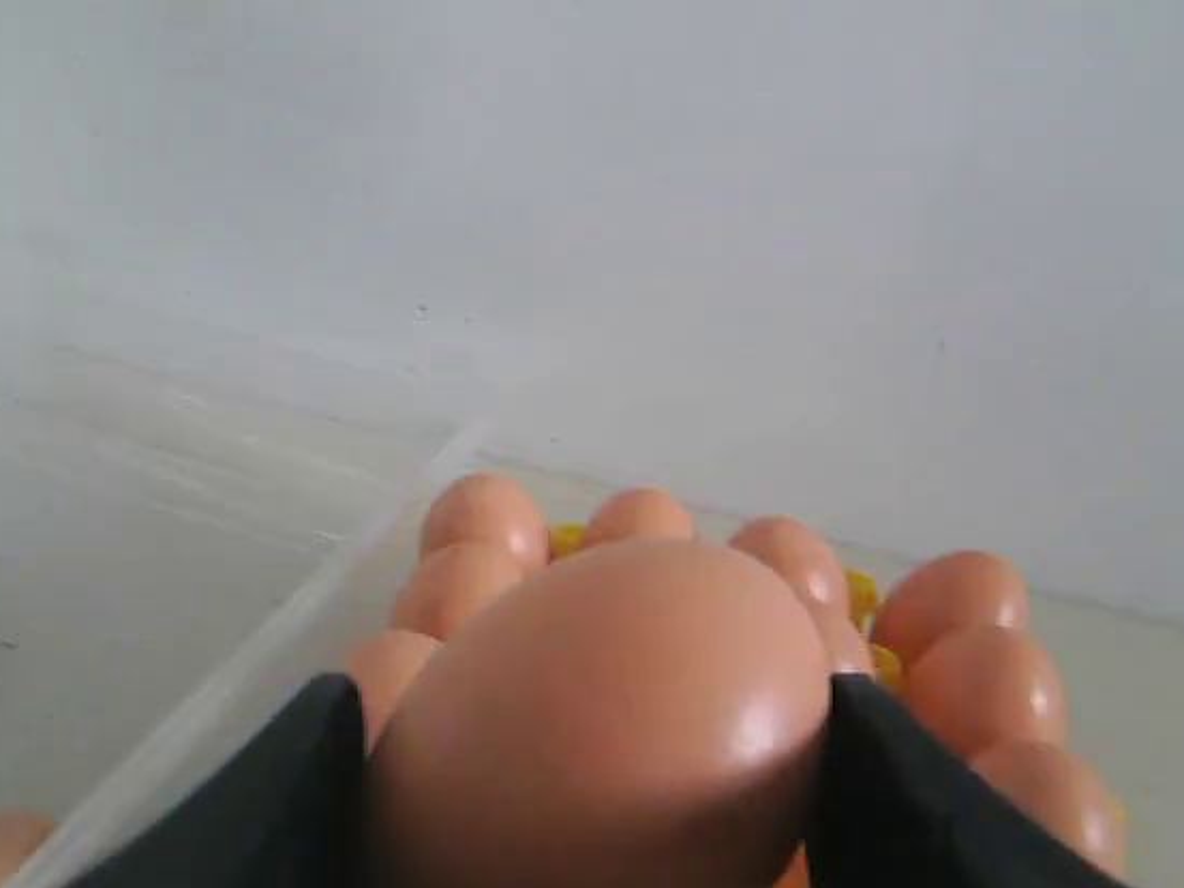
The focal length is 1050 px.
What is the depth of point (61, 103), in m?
0.483
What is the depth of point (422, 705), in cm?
10.2
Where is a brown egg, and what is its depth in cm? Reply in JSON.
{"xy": [594, 769], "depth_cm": 9.3}
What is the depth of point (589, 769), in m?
0.093
